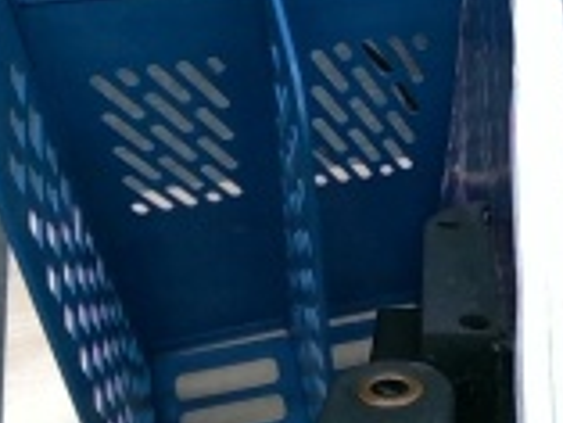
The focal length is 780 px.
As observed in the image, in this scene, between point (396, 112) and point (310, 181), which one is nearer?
point (310, 181)

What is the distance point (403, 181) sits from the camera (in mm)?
388

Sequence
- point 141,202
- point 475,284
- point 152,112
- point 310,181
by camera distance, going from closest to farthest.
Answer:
point 475,284 < point 310,181 < point 152,112 < point 141,202

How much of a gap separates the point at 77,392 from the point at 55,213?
6.2 cm

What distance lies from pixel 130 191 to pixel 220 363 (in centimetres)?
15.4

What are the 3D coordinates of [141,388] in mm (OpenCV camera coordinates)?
(-68, 90, 413)

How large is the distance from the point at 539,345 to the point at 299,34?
25.2cm

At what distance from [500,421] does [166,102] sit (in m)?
0.26

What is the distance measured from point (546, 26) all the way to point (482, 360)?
40 millimetres

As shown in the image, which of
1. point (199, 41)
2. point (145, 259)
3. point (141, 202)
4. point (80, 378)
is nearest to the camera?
point (80, 378)

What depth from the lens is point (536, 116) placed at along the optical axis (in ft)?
0.27

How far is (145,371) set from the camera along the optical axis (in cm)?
44.0

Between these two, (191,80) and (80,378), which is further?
(191,80)

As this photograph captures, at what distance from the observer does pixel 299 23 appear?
30.3cm

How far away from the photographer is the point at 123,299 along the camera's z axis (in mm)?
412

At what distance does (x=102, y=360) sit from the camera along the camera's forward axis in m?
0.32

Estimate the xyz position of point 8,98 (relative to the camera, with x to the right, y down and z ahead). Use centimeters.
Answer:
(-7.8, -3.3, 25.3)

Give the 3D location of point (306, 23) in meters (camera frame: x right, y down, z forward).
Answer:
(0.011, -0.072, 0.303)

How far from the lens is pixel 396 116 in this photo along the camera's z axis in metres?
0.35

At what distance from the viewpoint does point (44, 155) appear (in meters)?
0.29

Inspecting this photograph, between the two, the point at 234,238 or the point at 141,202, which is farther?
the point at 234,238

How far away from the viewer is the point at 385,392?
0.07 m

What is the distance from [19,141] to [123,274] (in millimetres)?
163
